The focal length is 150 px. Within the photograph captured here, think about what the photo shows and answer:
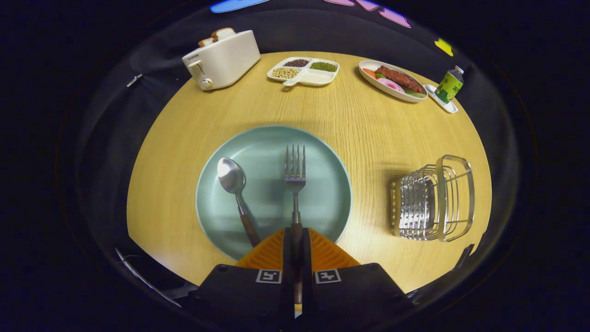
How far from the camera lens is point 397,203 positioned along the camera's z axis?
0.16m

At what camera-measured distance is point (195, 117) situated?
0.27 metres

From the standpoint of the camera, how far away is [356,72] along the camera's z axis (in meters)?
0.30

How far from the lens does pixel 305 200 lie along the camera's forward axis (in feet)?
0.60

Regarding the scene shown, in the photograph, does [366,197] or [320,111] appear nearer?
[366,197]

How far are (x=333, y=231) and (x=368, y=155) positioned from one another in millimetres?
132

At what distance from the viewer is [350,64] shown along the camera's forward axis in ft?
1.05

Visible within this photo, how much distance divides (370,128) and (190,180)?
1.060 ft

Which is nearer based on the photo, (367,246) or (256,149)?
(367,246)

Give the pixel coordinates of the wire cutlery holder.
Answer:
(433, 200)

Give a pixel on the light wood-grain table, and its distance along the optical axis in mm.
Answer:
(368, 125), 226 mm

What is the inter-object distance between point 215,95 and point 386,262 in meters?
0.52

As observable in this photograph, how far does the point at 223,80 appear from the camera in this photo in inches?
10.47

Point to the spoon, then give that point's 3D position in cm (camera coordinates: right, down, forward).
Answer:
[233, 180], at (-8.9, 1.2, 19.1)

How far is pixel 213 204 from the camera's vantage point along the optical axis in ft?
0.59

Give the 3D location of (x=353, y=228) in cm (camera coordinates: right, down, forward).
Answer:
(6.9, 8.2, 16.9)

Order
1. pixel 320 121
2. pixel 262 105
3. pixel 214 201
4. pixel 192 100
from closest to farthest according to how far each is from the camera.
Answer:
pixel 214 201 → pixel 320 121 → pixel 262 105 → pixel 192 100

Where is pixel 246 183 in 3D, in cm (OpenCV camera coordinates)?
(-7.0, 1.7, 19.5)

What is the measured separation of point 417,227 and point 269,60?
58.6 centimetres

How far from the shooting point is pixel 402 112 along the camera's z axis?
233mm
